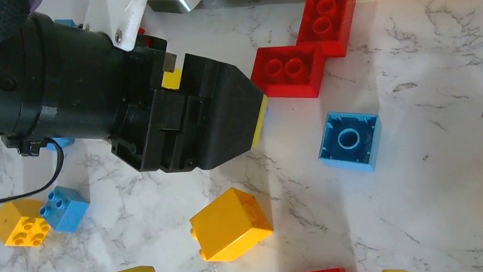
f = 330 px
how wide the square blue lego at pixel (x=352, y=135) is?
1.3 inches
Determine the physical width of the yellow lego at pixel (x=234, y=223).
1.8 inches
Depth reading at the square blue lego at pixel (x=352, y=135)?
7.9 inches
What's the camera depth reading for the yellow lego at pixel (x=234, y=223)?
8.0 inches
